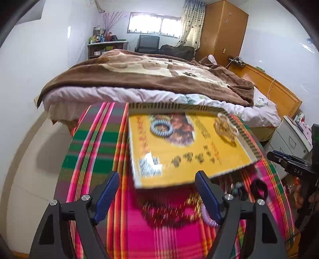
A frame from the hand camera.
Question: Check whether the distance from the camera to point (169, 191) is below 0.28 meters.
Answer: yes

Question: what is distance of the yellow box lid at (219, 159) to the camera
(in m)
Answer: 0.258

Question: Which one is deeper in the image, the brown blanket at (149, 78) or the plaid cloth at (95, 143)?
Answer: brown blanket

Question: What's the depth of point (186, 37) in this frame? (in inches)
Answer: 73.7

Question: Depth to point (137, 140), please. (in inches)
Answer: 10.3

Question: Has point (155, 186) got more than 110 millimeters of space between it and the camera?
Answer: yes

